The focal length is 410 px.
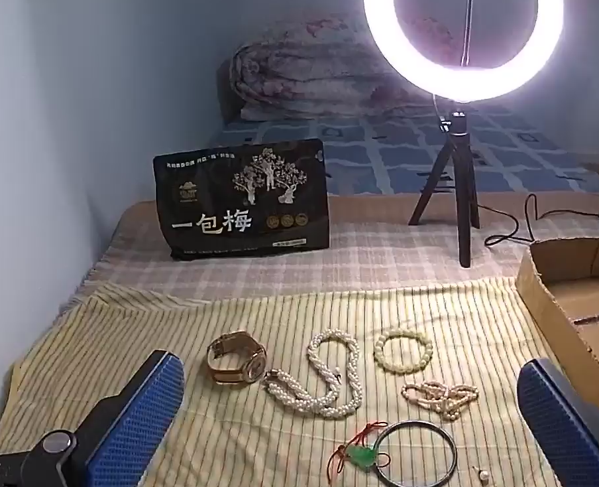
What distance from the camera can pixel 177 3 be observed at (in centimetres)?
83.6

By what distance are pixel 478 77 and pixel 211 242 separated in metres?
0.41

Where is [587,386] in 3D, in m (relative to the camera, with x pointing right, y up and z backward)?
(0.255, -0.131, -0.284)

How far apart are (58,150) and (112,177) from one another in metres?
0.16

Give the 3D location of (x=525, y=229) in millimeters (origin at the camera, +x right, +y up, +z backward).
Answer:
(355, 23, -576)

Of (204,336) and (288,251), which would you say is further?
(288,251)

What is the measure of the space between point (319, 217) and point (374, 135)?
0.58m

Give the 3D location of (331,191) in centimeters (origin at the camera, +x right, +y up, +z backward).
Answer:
(5.9, 9.6, -75.0)

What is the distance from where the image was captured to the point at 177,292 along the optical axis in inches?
19.96

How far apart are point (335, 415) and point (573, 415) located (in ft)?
0.96

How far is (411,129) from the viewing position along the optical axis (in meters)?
1.11

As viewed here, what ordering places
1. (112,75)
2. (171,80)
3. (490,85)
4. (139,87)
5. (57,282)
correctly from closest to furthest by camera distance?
(490,85), (57,282), (112,75), (139,87), (171,80)

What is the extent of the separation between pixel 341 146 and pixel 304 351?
67.0cm

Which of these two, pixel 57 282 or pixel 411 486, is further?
pixel 57 282

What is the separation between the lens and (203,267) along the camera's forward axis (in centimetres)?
55.3

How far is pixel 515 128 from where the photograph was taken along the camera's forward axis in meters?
1.13

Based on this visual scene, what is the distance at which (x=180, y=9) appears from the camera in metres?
0.86

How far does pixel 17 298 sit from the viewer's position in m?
0.40

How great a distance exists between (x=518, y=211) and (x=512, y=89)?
254mm

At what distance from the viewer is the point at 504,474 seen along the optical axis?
0.859 ft

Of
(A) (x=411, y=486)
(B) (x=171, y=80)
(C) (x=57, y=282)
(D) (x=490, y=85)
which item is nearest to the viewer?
(A) (x=411, y=486)

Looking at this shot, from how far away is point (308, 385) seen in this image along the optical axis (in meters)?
0.37
